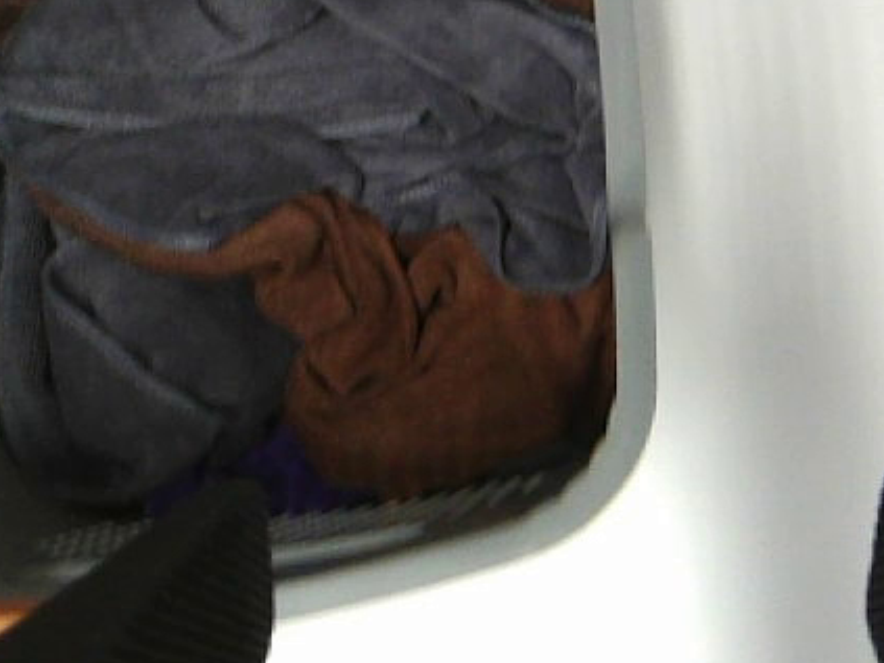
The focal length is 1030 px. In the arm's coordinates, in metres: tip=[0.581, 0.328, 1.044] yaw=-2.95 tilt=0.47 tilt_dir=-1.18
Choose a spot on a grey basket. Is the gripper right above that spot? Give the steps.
Grey basket: at (625, 348)
Where the gripper would land: (608, 466)
Offset right in the image ≈ 0.003 m
Offset up in the image ≈ 0.028 m
Image right, in the arm's axes = (cos(yaw), sin(yaw)) = (cos(-2.95), sin(-2.95)) = (-0.982, -0.190)
Image up, in the arm's axes = (-sin(yaw), cos(yaw)) = (0.190, -0.982)
Move = offset right × image right + offset up × image up = 0.003 × (-0.982, -0.190) + 0.028 × (0.190, -0.982) = (0.002, -0.028) m
New position = tip + move = (0.581, 0.328) + (0.002, -0.028) = (0.583, 0.300) m
Length of the move = √(0.002² + (-0.028)²) = 0.028 m
Lined up (within 0.02 m)? 0.028 ≥ 0.02, so no
